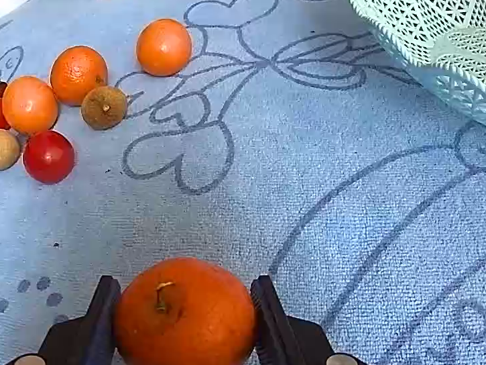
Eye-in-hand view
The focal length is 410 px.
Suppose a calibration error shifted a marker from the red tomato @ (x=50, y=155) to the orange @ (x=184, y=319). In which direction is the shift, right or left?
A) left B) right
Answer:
B
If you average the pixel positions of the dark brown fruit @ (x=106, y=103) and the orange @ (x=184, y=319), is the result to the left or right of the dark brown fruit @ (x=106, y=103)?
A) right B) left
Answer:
A
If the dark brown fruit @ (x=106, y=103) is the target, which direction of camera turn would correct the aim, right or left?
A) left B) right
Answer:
A
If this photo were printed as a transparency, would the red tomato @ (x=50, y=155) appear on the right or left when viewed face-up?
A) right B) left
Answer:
B
